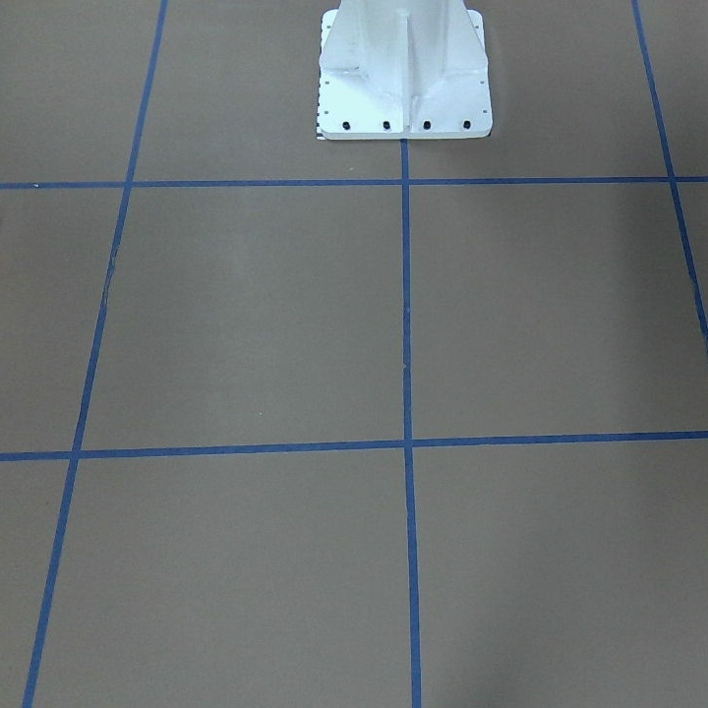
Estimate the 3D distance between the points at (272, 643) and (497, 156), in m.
0.725
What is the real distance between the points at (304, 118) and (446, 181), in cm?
24.2
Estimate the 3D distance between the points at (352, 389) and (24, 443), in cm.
39.4
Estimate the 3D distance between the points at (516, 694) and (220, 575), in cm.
35.0
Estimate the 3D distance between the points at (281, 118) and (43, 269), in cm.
39.7
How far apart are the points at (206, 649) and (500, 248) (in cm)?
61.8
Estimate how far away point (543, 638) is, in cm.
74.9
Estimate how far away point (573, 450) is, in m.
0.841
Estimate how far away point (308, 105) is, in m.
1.045
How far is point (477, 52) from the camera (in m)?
1.065
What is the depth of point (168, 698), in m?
0.707
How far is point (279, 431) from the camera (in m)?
0.832
